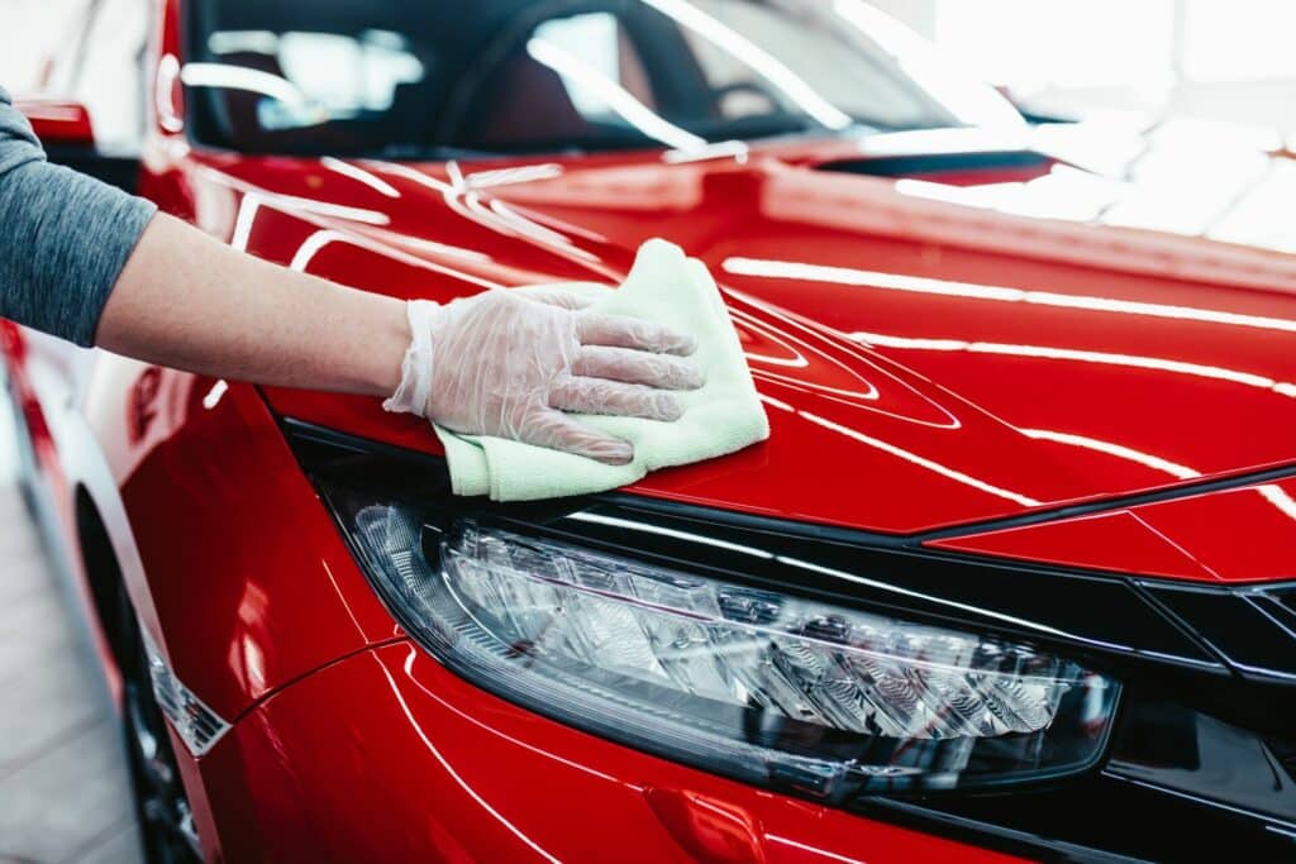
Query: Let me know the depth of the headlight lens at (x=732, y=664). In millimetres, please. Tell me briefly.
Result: 1026 millimeters from the camera.
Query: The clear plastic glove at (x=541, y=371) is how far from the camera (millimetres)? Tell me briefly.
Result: Roughly 1120 millimeters from the viewpoint.
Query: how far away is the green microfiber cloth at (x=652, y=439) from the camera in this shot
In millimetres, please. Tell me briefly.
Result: Its depth is about 1064 millimeters.
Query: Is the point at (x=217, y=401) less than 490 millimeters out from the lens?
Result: no
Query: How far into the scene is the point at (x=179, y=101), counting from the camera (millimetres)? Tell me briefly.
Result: 1628 millimeters from the camera.
